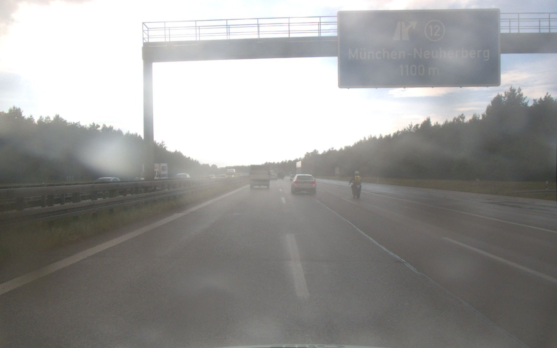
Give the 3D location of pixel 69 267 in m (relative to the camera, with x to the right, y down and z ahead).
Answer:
(-3.55, 1.52, 7.78)

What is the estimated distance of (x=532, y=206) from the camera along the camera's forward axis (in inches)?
1316

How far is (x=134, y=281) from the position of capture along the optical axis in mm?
6714

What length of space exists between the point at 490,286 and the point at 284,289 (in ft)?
9.66

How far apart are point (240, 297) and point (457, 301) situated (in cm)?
270

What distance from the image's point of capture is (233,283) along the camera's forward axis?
675 centimetres

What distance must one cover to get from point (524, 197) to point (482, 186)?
1310 cm

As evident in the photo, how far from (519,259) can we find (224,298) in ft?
19.6

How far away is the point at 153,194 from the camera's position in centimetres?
2216

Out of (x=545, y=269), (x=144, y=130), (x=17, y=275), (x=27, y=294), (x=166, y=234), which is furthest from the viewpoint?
(x=144, y=130)

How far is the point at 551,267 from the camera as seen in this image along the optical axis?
8.05 meters

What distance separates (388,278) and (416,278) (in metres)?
0.41

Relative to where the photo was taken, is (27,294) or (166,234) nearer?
(27,294)

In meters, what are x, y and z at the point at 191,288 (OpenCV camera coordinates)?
(-1.24, 1.52, 6.36)

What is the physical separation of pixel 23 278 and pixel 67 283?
32.4 inches

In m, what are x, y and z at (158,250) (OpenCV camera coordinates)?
(-2.55, 1.54, 9.57)

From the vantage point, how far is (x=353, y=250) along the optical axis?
9.67m

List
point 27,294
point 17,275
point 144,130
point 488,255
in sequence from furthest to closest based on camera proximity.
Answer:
point 144,130
point 488,255
point 17,275
point 27,294

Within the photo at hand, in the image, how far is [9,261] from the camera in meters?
7.67

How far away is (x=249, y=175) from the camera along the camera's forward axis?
45.2m

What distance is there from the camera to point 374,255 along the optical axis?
9211mm

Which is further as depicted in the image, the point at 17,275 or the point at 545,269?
the point at 545,269

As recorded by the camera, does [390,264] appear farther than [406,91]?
No
